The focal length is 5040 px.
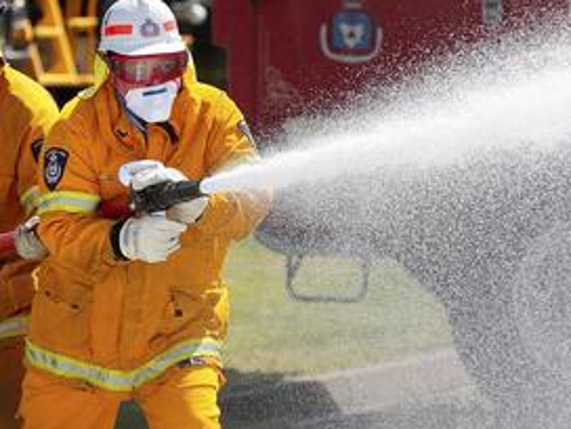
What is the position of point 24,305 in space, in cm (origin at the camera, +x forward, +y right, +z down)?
(1369, -71, 25)

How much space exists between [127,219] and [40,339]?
0.65 m

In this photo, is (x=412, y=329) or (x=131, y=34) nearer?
(x=131, y=34)

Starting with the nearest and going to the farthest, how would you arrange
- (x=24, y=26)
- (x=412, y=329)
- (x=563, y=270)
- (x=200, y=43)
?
(x=563, y=270) → (x=412, y=329) → (x=24, y=26) → (x=200, y=43)

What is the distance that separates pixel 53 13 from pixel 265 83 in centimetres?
1432

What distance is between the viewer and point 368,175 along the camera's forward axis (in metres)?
18.2

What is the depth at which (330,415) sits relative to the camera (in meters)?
18.5

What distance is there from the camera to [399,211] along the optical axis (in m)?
18.2

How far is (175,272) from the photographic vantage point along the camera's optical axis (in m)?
12.6

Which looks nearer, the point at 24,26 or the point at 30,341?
the point at 30,341

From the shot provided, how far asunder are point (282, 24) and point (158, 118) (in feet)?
19.0

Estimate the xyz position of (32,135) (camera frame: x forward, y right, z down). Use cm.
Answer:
(1356, -68, -21)

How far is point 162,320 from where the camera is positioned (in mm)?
12592

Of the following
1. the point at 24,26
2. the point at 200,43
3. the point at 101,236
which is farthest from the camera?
the point at 200,43

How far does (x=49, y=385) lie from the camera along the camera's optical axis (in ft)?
41.6

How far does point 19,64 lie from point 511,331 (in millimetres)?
14535

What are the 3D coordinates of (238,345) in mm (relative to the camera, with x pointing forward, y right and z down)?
(20766, -194, 540)

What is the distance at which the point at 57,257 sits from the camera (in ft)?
41.0

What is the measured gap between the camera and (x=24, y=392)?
42.1 ft

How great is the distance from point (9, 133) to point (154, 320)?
1144 mm

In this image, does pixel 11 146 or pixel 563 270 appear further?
pixel 563 270

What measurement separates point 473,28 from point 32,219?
209 inches

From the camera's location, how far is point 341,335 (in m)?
21.2
